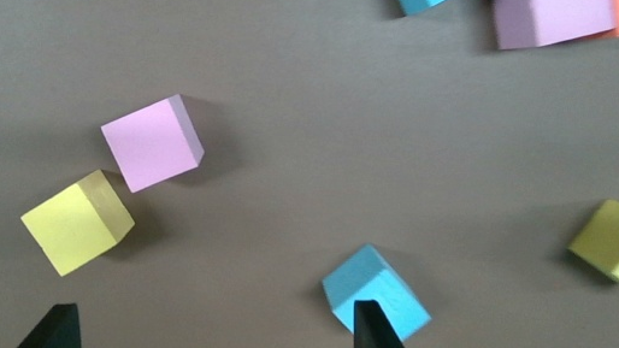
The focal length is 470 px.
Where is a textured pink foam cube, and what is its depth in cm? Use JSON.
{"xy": [155, 145], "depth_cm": 37.4}
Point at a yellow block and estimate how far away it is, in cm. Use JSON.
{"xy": [83, 220], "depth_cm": 38.7}
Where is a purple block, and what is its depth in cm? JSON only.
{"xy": [554, 3], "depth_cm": 35.9}
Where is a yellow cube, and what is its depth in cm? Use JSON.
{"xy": [602, 243], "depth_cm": 41.1}
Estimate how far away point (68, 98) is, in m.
0.43
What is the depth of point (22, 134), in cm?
43.8
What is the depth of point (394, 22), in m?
0.42
